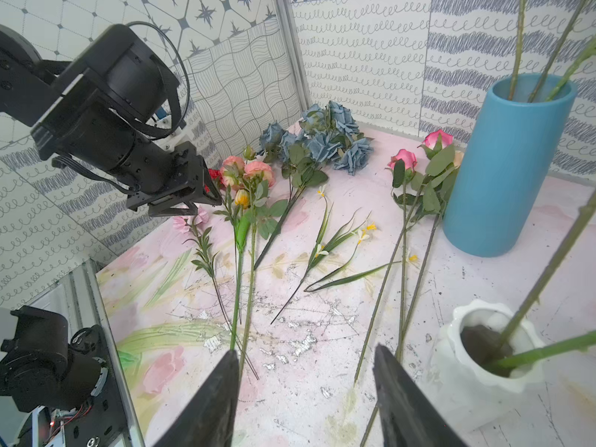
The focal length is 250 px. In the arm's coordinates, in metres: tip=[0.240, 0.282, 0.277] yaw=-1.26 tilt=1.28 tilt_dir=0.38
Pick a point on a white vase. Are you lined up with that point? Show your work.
White vase: pixel (446, 354)
Spot straight below the gripper: below the image
Error right in the image ≈ 0.080 m
Error up in the image ≈ 0.032 m
Image right, in the arm's axes = (cos(yaw), sin(yaw)) = (cos(-1.26), sin(-1.26)) = (0.306, -0.952)
Image up, in the arm's axes = (-sin(yaw), cos(yaw)) = (0.952, 0.306)
Move = error right * image right + error up * image up = 0.080 * (0.306, -0.952) + 0.032 * (0.952, 0.306) = (0.055, -0.066) m
Goal = tip + move = (0.240, 0.282) + (0.055, -0.066) = (0.295, 0.216) m
Length of the move = sqrt(0.055^2 + (-0.066)^2) = 0.086 m
Lined up (within 0.02 m)? 0.086 >= 0.02, so no
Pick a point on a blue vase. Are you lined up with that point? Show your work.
Blue vase: pixel (505, 167)
Spot straight below the gripper: below the image
Error right in the image ≈ 0.205 m
Error up in the image ≈ 0.204 m
Image right, in the arm's axes = (cos(yaw), sin(yaw)) = (cos(-1.26), sin(-1.26)) = (0.306, -0.952)
Image up, in the arm's axes = (-sin(yaw), cos(yaw)) = (0.952, 0.306)
Move = error right * image right + error up * image up = 0.205 * (0.306, -0.952) + 0.204 * (0.952, 0.306) = (0.257, -0.133) m
Goal = tip + move = (0.240, 0.282) + (0.257, -0.133) = (0.497, 0.149) m
Length of the move = sqrt(0.257^2 + (-0.133)^2) = 0.289 m
Lined up (within 0.02 m)? 0.289 >= 0.02, so no
